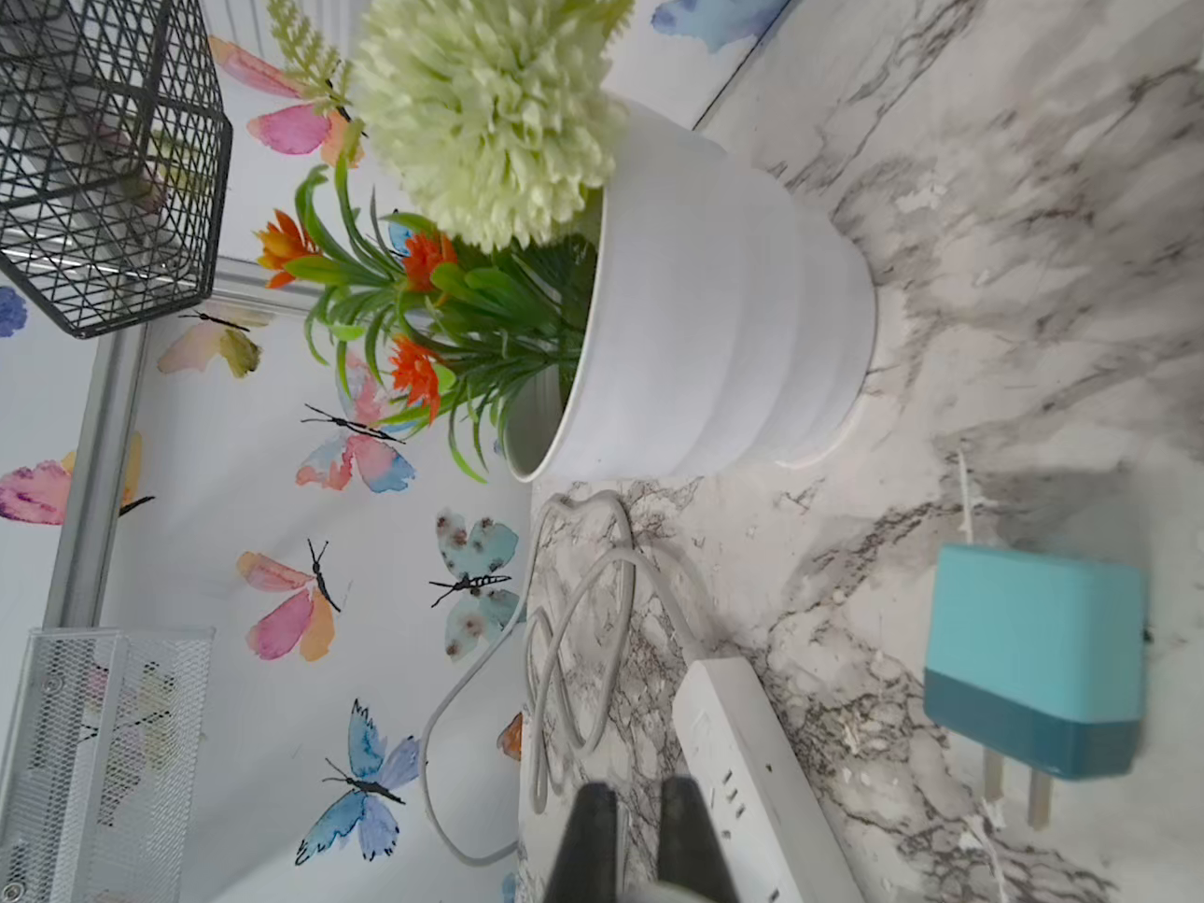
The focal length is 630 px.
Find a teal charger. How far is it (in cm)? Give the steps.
Position in the image: (1034, 660)
Edges: (1025, 764), (1051, 557)
Size in the image = √((1051 − 1025)² + (764 − 557)²) = 209 px
True size ≈ 4.4 cm
Distance = focal length × true size ÷ size in the image = 630 × 4.4 ÷ 209 = 13.3 cm
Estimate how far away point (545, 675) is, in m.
0.537
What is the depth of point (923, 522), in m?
0.205
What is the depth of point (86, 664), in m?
0.512
